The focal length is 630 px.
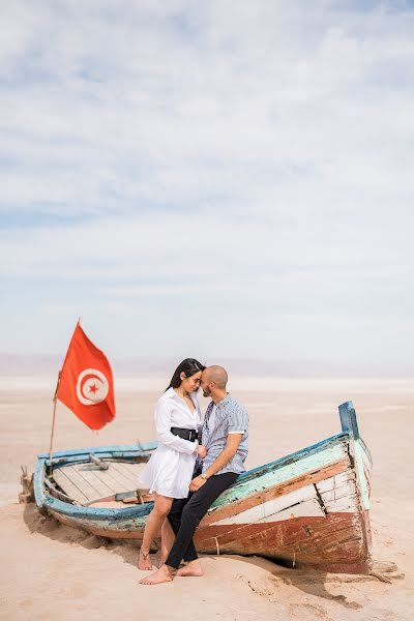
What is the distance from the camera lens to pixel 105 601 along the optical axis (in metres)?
5.34

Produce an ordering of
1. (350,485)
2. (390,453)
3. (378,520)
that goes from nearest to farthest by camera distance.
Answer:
1. (350,485)
2. (378,520)
3. (390,453)

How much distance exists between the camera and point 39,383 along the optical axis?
41469 millimetres

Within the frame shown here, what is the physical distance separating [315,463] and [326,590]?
1.40 metres

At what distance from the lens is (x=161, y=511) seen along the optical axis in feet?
19.1

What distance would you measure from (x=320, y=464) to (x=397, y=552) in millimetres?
2795

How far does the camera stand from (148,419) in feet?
71.1

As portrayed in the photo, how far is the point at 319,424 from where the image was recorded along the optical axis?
20078 mm

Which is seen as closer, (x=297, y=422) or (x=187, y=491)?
(x=187, y=491)

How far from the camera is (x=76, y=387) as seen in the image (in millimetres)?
9133

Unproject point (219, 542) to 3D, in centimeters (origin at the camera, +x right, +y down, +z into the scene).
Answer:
(12, 223, 607)

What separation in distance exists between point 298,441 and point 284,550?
10.9m

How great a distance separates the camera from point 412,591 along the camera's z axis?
6.34 metres

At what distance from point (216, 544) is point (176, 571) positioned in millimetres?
487

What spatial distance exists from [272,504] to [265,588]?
2.43 feet

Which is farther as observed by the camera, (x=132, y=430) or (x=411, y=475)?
(x=132, y=430)

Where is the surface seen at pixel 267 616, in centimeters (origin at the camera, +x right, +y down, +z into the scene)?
(51, 256, 529)

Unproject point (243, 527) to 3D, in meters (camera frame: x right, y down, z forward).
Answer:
(0.34, 2.03, 5.93)

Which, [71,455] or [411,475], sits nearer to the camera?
[71,455]

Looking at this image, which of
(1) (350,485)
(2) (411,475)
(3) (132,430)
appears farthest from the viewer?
(3) (132,430)

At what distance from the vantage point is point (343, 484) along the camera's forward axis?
5641 millimetres

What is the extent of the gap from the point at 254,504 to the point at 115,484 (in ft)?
11.8

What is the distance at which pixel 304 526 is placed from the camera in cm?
579
